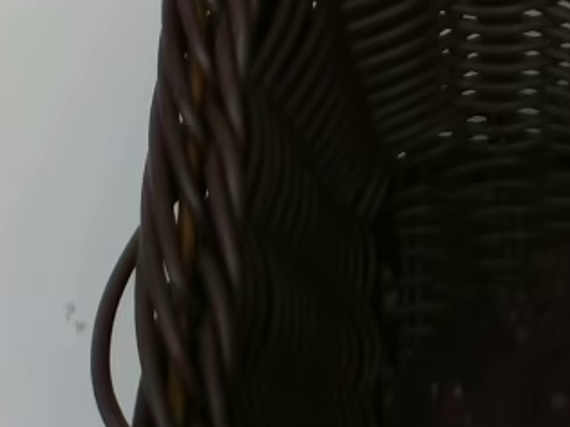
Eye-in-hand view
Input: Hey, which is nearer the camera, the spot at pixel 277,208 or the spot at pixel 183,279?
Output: the spot at pixel 183,279
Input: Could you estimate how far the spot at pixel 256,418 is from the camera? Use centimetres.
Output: roughly 16.2 cm
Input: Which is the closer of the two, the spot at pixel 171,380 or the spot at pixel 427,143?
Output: the spot at pixel 171,380
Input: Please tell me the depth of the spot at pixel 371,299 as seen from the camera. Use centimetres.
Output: roughly 23.4 cm
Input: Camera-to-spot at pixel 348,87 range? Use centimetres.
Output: roughly 20.8 cm
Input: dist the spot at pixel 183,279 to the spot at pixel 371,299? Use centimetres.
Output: roughly 8.7 cm
